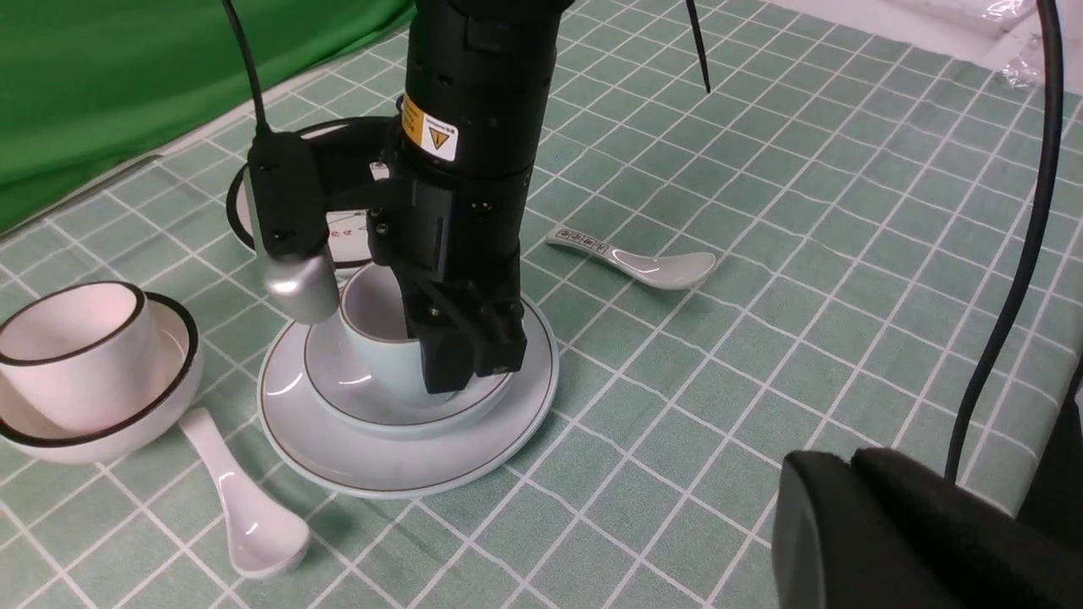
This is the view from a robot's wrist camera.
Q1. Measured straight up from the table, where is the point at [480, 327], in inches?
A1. 5.4

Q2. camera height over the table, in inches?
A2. 15.1

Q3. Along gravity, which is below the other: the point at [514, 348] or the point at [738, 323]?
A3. point at [738, 323]

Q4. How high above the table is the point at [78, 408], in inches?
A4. 2.2

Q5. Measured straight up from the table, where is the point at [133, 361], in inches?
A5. 2.6

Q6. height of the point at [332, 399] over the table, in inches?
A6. 1.4

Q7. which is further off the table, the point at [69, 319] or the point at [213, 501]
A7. point at [69, 319]

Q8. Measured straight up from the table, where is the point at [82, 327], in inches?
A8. 2.5

